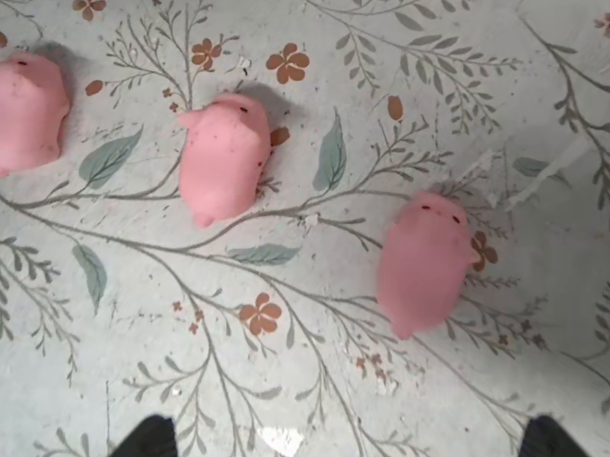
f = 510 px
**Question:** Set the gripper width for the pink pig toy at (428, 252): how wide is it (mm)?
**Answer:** 29 millimeters

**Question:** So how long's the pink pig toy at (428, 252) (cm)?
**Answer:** 4.6 centimeters

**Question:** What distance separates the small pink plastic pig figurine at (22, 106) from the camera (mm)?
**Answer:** 192 millimeters

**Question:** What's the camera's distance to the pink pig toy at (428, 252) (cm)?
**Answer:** 17.1 centimeters

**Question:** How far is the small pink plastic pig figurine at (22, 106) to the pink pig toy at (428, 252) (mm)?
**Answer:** 159 millimeters

